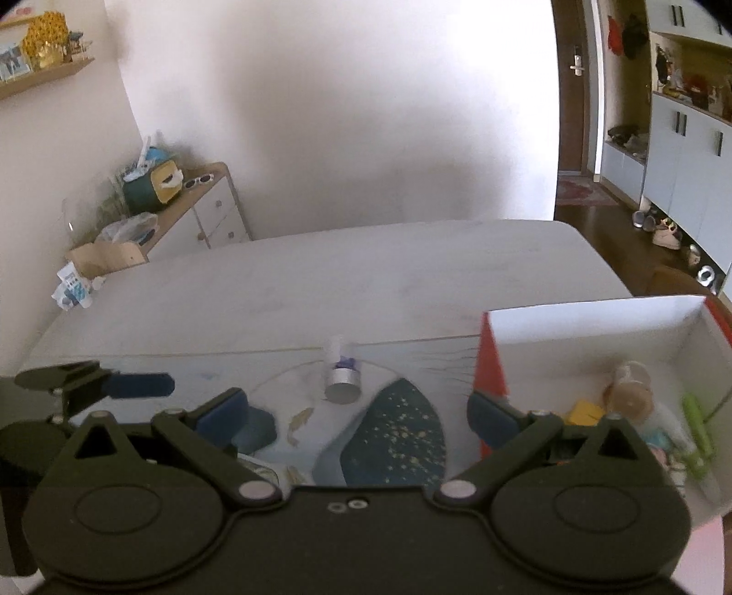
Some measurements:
| the spot at pixel (109, 357) depth | 46.3 cm. |
| the spot at pixel (254, 455) z distance from camera | 30.1 cm. |
| the spot at pixel (238, 321) distance from lens | 46.3 cm. |
